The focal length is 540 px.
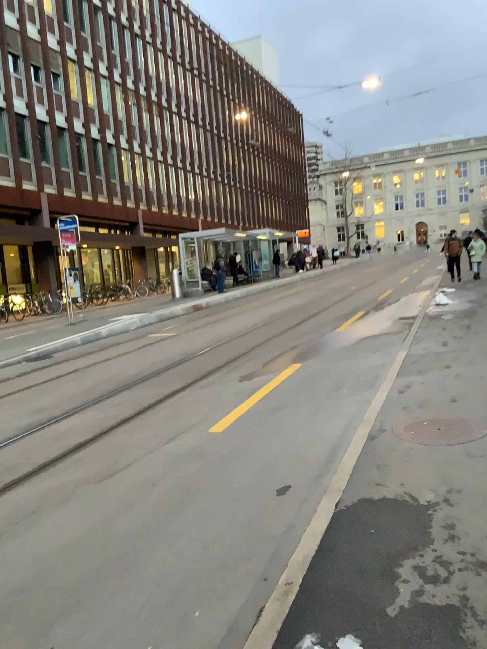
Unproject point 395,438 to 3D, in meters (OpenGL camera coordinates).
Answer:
(1.24, -0.98, -4.36)

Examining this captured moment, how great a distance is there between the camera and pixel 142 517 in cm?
371

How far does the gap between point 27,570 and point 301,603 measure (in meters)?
1.68

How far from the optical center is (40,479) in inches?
178

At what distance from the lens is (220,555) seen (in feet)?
10.2

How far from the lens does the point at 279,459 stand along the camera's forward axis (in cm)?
446

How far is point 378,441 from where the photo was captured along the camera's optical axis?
4359mm

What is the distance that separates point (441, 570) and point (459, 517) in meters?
0.54

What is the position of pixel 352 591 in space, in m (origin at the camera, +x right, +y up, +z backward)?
(0.51, -1.25, -2.48)

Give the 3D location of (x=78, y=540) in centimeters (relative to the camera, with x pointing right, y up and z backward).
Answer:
(-105, -143, -348)

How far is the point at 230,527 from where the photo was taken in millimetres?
3424

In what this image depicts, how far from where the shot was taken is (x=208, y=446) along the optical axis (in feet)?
16.3

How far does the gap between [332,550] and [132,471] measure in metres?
2.20

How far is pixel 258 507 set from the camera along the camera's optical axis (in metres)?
3.66

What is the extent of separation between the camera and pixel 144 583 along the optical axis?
2924 mm
